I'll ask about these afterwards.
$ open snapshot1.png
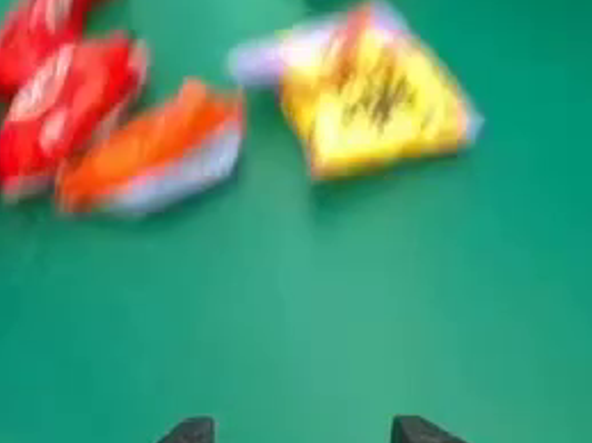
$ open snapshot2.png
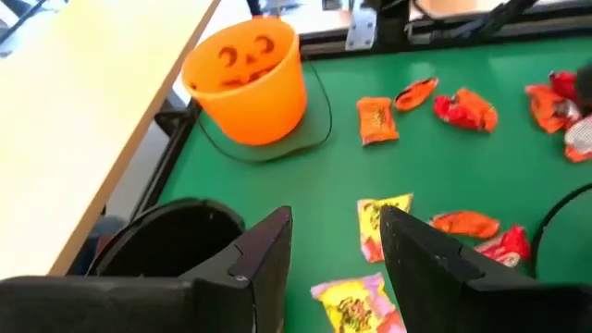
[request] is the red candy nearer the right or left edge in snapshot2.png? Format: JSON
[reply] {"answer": "right"}
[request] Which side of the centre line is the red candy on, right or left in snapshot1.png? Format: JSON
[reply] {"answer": "left"}
